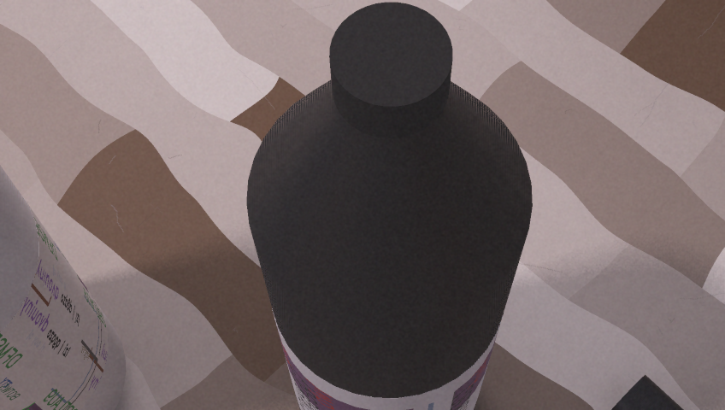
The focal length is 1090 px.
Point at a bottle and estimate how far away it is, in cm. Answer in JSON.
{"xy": [389, 222], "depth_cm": 29.3}
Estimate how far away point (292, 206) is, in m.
0.308
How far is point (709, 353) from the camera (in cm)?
55.2
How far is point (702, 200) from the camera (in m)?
0.588
